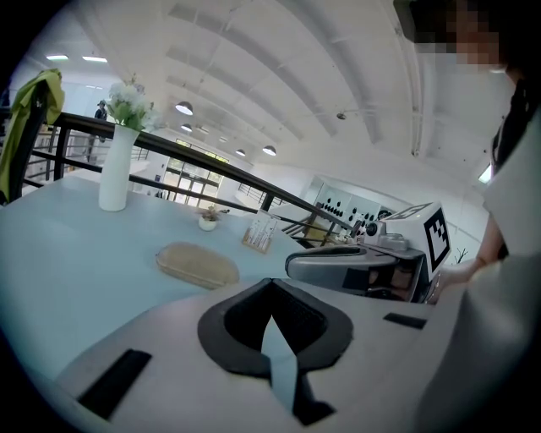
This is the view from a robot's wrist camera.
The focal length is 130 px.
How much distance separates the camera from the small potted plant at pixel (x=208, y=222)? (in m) Close to 0.40 metres.
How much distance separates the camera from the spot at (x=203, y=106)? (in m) Close to 3.55 metres.
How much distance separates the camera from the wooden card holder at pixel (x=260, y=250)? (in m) Close to 0.46 metres.
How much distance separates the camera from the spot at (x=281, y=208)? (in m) Close to 3.38 metres.
